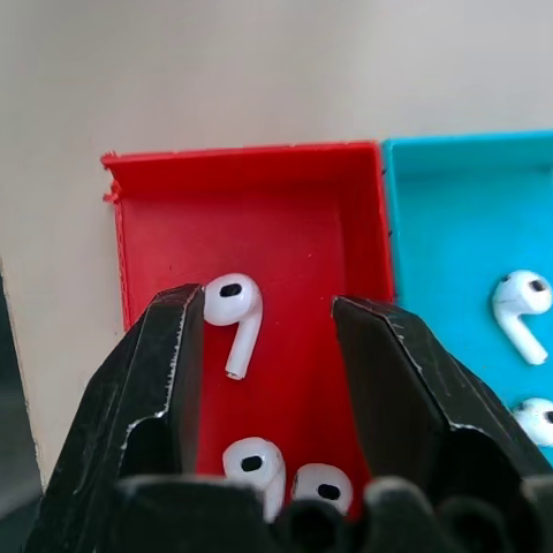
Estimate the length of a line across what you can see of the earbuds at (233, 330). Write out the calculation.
Actual span ≈ 3.1 cm
Edges: (233, 273), (233, 378)
Apparent span = 378 − 273 = 105 px
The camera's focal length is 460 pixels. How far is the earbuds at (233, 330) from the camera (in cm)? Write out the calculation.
Distance = focal length × actual span / apparent span = 460 × 3.1 / 105 = 13.6 cm
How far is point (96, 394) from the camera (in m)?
0.064
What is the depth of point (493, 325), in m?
0.149
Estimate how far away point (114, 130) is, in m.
0.145
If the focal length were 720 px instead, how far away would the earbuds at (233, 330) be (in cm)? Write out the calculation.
Distance = focal length × actual span / apparent span = 720 × 3.1 / 105 = 21.3 cm
